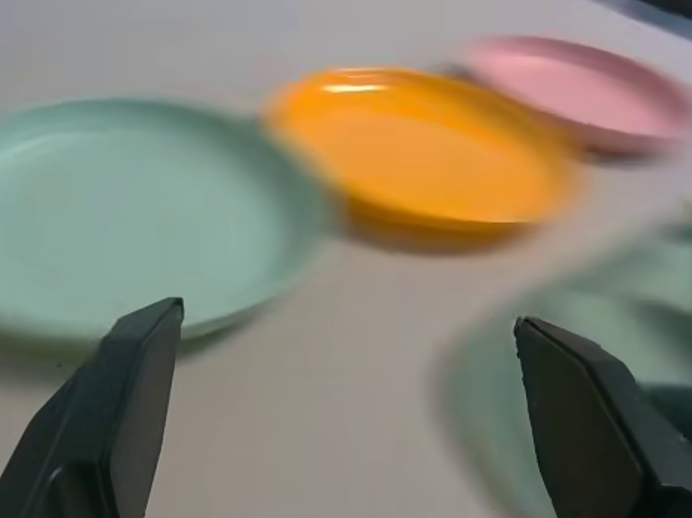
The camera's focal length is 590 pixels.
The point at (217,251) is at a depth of 0.303 m.
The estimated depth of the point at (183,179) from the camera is 0.341 m.
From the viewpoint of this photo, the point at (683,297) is 0.328 m away.
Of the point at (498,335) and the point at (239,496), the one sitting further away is the point at (498,335).
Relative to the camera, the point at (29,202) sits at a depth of 0.310 m.
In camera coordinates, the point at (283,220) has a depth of 0.312 m.
